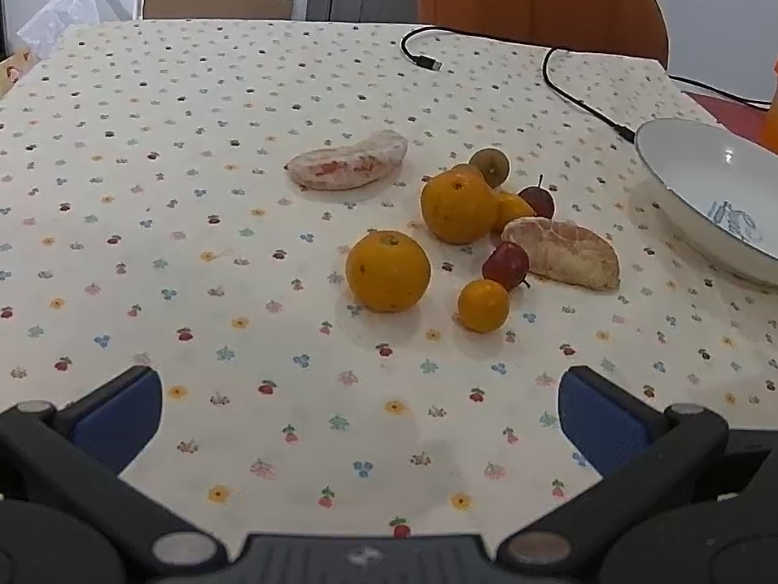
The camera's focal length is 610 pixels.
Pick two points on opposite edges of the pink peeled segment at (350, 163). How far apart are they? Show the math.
Actual size ≈ 7.6 cm
Endpoints: (294, 180), (406, 148)
Size in pixels = √((406 - 294)² + (180 - 148)²) = 116 px
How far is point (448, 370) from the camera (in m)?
0.26
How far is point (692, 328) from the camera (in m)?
0.31
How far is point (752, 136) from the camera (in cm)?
59.0
